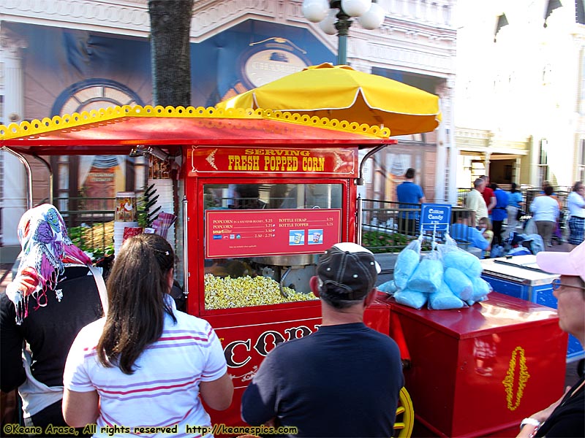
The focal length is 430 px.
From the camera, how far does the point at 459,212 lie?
8047 mm

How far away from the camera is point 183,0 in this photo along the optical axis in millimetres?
4008

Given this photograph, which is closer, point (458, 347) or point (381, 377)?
point (381, 377)

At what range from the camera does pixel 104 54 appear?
780 cm

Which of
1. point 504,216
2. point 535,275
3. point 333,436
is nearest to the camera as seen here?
point 333,436

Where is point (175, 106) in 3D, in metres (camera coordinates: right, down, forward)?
(-1.13, -1.09, 4.11)

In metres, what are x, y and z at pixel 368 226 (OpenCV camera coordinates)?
(1.45, 0.15, 8.09)

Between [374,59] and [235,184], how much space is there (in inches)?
323

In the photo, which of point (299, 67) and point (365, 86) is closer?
point (365, 86)

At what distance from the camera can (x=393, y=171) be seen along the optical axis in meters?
10.4

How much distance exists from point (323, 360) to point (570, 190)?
57.8 ft

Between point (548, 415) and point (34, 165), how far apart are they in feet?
26.9

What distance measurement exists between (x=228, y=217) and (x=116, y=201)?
949 millimetres

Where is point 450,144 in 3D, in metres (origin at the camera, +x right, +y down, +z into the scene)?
(4.09, -1.94, 11.01)

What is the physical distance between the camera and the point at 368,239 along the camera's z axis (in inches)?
296

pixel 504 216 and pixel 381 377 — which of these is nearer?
pixel 381 377

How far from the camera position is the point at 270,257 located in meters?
3.10

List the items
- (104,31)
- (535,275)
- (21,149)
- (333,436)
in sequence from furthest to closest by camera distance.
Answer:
1. (104,31)
2. (535,275)
3. (21,149)
4. (333,436)

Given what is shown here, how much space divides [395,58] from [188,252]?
903cm

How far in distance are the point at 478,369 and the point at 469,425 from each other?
385mm

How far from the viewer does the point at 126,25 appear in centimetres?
788

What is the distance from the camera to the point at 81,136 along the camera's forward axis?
235 cm

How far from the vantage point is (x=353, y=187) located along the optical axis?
3105mm
